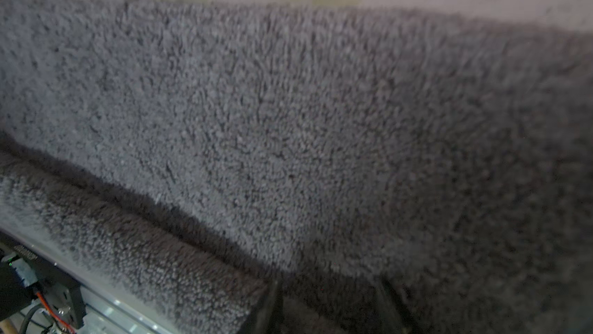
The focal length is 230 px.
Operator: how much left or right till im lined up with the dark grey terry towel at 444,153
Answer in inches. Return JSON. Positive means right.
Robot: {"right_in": 1.4}
